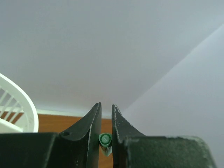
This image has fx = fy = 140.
Operator: Range to the green pen cap at column 105, row 139? Report lengths in centimetres.
Robot: 11.4
Operator: I'm wondering how far the green pen cap at column 105, row 139 is from the spot at column 208, row 111. Report lengths in centimetres.
Robot: 71.1
Operator: What depth would a depth sensor at the camera report for the spot at column 98, row 62? Report lengths in centimetres.
Robot: 53.8
Operator: Which of the spot at column 16, row 114 and the spot at column 166, row 125 is the camera farther from?
Robot: spot at column 166, row 125
Operator: How far does the spot at column 130, row 84 sit from the spot at column 34, row 9? Report lengths in centimetres.
Robot: 52.9
Operator: Judging from the image, how far is the spot at column 108, row 15 from the spot at column 166, row 125? Report lengths in centimetres.
Robot: 64.1
Operator: Estimate the distance from the camera to the spot at column 108, row 15. Report lengths in centimetres.
Robot: 42.0
Operator: From where the camera is, is the spot at column 208, row 111 the more distant one compared to the spot at column 34, row 9?
Robot: yes
